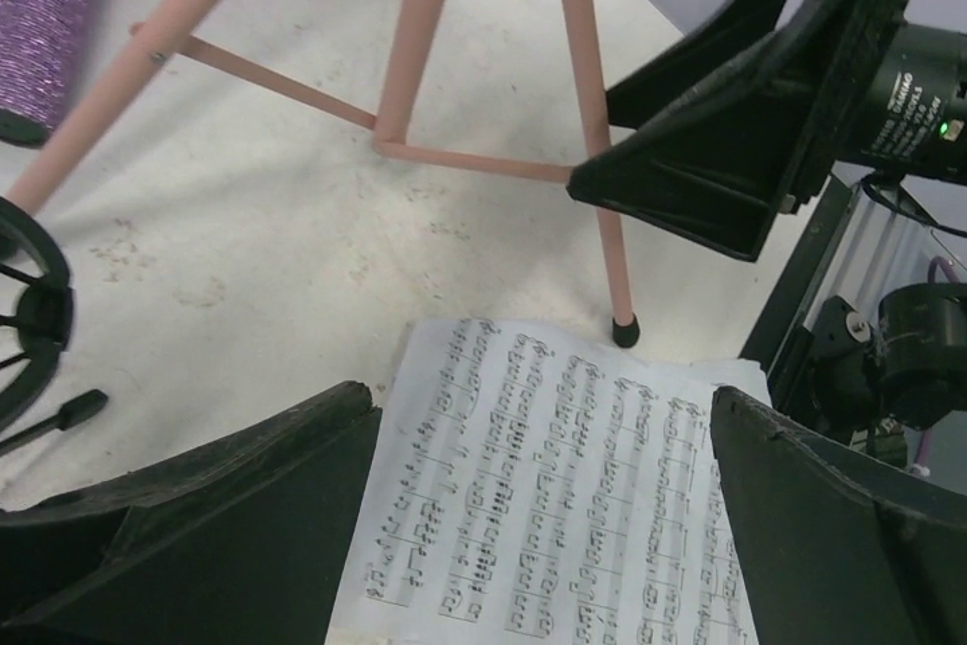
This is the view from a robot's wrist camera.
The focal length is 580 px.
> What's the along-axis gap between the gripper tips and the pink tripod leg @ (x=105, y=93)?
around 0.142 metres
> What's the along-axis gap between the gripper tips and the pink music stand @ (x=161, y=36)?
around 0.151 metres
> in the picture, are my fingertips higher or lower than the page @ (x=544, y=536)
higher
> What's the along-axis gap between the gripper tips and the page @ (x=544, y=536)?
around 0.046 metres
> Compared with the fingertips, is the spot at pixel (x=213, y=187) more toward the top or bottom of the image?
top
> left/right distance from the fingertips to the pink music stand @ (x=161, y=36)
left: 0.155 metres
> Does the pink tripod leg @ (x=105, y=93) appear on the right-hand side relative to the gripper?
no
